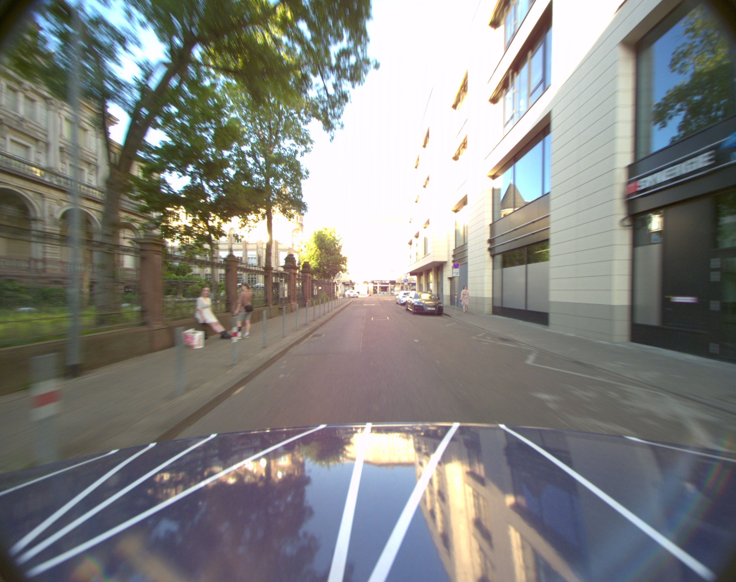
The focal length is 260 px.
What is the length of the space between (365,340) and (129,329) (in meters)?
5.91

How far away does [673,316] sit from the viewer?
6229 mm

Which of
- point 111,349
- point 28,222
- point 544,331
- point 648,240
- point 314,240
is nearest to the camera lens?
point 111,349

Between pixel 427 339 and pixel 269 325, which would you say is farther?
pixel 269 325

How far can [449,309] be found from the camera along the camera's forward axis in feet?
64.9

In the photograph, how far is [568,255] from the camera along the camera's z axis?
350 inches

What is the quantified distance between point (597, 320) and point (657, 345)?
55.2 inches

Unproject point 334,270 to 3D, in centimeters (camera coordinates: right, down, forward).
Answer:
(-431, -288, 3137)

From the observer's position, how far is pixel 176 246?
32.8 feet

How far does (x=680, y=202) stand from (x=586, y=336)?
4.10 metres

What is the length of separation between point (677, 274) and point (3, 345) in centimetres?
1361

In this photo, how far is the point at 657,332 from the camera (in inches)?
257

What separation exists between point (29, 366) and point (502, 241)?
16.0m

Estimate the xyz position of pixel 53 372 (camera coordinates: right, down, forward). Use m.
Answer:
(-4.75, 1.18, 3.89)

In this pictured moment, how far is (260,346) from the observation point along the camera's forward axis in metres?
7.27

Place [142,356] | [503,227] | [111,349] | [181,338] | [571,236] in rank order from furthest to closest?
[503,227]
[571,236]
[181,338]
[142,356]
[111,349]

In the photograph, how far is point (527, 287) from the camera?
11939 millimetres

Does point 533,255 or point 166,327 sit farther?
point 533,255

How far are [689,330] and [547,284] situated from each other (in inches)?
198

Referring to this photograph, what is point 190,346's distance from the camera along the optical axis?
6113mm

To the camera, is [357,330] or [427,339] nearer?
[427,339]

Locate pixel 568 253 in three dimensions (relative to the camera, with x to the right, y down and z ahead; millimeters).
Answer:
(6830, -1367, 8845)

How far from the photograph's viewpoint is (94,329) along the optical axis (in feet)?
18.1
